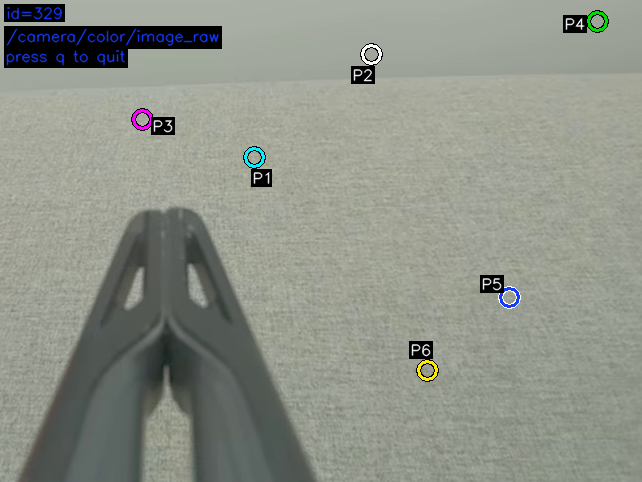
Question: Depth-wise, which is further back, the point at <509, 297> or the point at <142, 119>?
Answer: The point at <142, 119> is deeper.

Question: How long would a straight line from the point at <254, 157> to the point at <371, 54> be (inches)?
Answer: Roughly 14.4 inches in a straight line.

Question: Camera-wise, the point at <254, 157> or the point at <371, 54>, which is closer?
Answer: Looks like the point at <254, 157>.

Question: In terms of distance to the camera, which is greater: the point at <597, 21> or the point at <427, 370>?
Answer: It would be the point at <597, 21>.

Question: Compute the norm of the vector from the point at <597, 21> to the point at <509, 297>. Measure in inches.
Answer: Straight line: 19.4 inches.

